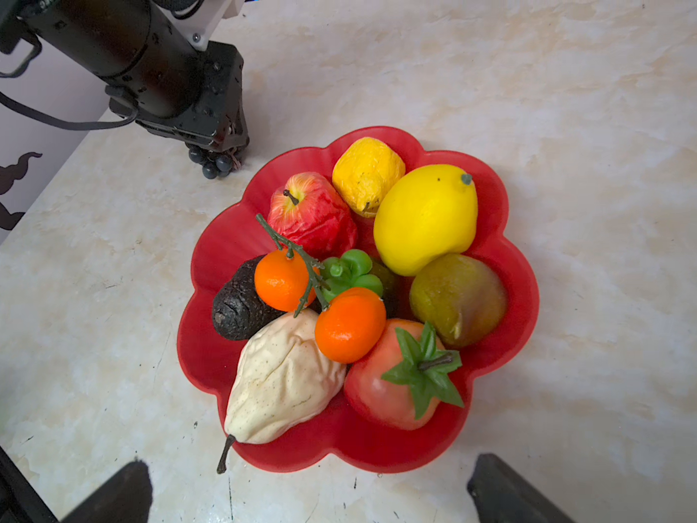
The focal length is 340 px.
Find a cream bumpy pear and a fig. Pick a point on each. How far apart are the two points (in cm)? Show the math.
Cream bumpy pear: pixel (281, 382), depth: about 20.1 cm
Fig: pixel (456, 298), depth: about 18.3 cm
Offset across the image: about 10.9 cm
Depth offset = 20.1 - 18.3 = 1.8 cm
Total distance = sqrt(offset across the image^2 + depth offset^2) = sqrt(10.9^2 + 1.8^2) = 11.0 cm
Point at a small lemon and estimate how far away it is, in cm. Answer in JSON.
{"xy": [365, 173], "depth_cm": 25.2}
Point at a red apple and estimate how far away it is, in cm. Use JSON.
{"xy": [312, 217], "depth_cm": 25.0}
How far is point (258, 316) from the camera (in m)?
0.238
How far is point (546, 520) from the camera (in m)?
0.071
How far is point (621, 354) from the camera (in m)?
0.206
